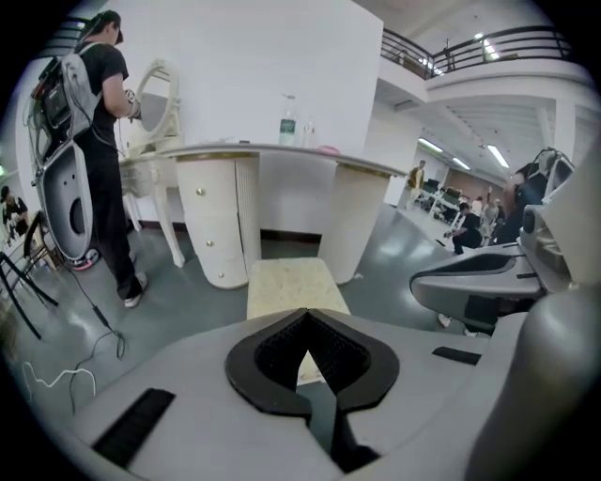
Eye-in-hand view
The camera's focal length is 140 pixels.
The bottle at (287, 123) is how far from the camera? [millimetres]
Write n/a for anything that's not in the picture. 647
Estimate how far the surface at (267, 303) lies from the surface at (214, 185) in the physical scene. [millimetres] 455
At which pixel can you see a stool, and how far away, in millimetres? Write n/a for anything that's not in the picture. (287, 281), 382 mm
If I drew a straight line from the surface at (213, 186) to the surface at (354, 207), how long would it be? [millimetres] 599
